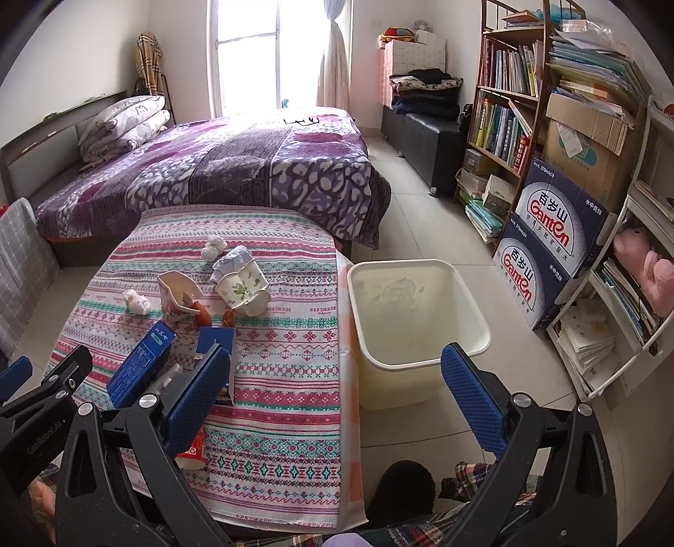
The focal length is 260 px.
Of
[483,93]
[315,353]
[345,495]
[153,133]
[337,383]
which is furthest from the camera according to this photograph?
[153,133]

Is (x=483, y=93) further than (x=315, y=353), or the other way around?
(x=483, y=93)

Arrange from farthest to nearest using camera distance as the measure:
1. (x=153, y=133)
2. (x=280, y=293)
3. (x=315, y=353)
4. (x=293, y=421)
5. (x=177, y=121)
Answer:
(x=177, y=121) → (x=153, y=133) → (x=280, y=293) → (x=315, y=353) → (x=293, y=421)

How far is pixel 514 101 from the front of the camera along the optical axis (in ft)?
2.166

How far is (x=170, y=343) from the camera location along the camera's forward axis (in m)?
0.286

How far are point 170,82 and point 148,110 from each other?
1.024 metres

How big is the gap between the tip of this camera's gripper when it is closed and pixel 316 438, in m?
0.199

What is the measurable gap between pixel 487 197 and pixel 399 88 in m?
1.129

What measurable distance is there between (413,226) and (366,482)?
3.189 ft

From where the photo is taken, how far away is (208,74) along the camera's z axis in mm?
1784

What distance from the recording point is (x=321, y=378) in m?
0.315

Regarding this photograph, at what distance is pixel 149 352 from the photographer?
0.893 feet

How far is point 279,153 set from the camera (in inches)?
28.51

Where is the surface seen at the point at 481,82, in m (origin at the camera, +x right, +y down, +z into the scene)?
(0.665, -0.887, 0.806)

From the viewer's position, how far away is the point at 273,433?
25.9cm

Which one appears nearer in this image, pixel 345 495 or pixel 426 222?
pixel 345 495

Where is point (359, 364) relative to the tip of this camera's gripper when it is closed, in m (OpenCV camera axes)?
(0.032, 0.092, 0.228)

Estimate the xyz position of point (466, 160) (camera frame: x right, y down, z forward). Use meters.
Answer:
(0.633, -0.562, 1.070)

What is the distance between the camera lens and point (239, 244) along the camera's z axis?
1.664 feet

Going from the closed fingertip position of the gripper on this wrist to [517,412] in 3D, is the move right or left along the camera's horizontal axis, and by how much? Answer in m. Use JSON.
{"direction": "right", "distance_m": 0.054}

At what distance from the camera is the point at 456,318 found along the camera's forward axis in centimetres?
46.4

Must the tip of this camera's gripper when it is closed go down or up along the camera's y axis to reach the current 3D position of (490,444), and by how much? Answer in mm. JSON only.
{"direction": "down", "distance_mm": 18}

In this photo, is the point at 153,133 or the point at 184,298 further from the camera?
the point at 153,133

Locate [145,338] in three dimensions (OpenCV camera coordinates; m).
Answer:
(-0.275, 0.090, 0.289)

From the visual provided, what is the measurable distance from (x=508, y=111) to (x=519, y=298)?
764mm

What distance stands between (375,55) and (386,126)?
75.9 centimetres

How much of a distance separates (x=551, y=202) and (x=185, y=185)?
1.106 metres
